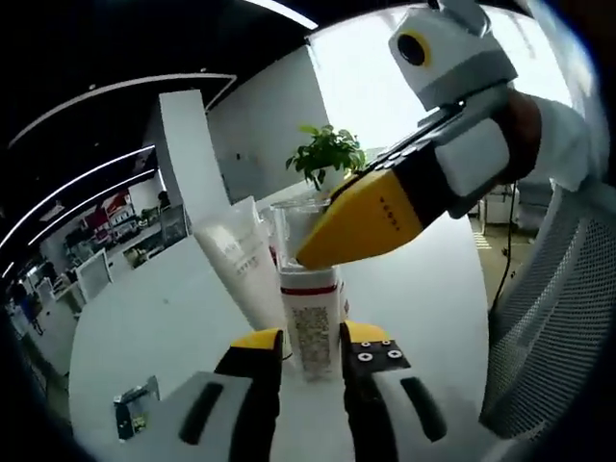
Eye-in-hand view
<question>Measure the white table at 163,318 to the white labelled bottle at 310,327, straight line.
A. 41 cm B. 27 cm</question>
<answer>A</answer>
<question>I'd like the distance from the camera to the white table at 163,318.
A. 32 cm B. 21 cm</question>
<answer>A</answer>
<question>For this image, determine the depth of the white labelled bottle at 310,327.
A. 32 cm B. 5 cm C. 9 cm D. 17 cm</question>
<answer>C</answer>
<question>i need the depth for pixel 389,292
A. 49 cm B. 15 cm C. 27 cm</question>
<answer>C</answer>
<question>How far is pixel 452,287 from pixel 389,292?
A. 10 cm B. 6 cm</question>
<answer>A</answer>
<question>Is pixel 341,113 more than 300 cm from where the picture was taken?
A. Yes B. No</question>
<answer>B</answer>
